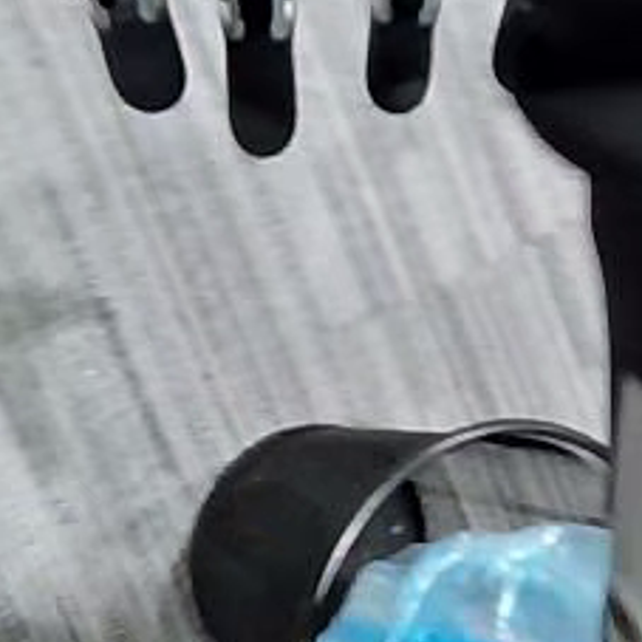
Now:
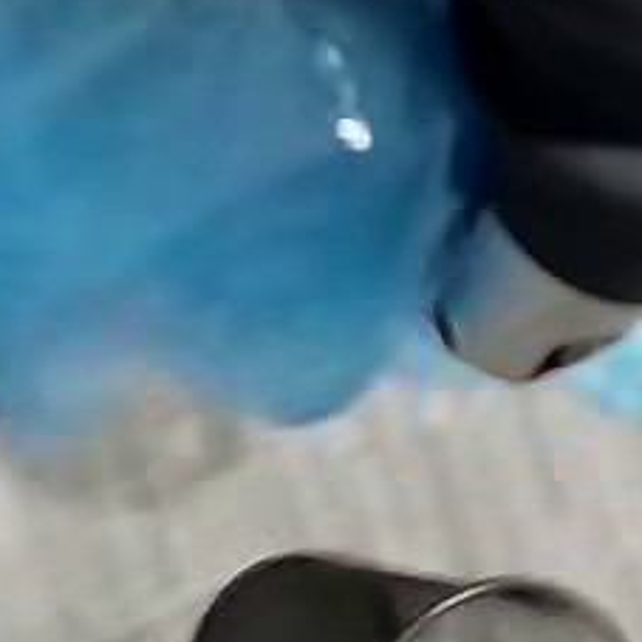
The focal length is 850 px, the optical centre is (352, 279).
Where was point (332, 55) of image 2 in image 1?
moved
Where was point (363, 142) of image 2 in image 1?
moved
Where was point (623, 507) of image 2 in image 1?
out of view
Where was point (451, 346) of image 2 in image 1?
on the gripper
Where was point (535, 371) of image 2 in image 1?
on the gripper
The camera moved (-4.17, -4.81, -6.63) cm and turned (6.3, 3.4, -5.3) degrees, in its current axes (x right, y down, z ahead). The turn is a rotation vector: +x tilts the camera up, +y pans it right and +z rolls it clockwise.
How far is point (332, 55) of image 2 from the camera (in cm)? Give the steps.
Same point in image 1: it moved, so can't triangulate
Depth: about 8.3 cm
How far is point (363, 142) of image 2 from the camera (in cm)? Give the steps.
Same point in image 1: it moved, so can't triangulate
Depth: about 8.7 cm
